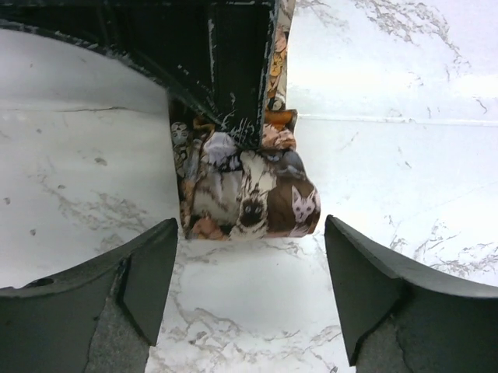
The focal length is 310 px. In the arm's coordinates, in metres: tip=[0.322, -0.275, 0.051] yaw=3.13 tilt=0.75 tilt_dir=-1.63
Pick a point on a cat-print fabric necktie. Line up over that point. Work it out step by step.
Cat-print fabric necktie: at (239, 194)
Spot straight below the gripper: (250, 226)
Error right in the picture ≈ -0.005 m
Error up in the picture ≈ 0.016 m
Picture right, in the arm's axes = (cos(yaw), sin(yaw)) = (cos(3.13), sin(3.13)) = (-1.000, 0.012)
Picture up, in the arm's axes = (-sin(yaw), cos(yaw)) = (-0.012, -1.000)
Move = error right × picture right + error up × picture up = -0.005 × (-1.000, 0.012) + 0.016 × (-0.012, -1.000) = (0.005, -0.016) m
Goal = tip + move = (0.322, -0.275) + (0.005, -0.016) = (0.327, -0.291) m
Length of the move = √(0.005² + (-0.016)²) = 0.017 m
Lined up before moving (within 0.02 m)? 0.017 < 0.02, so yes
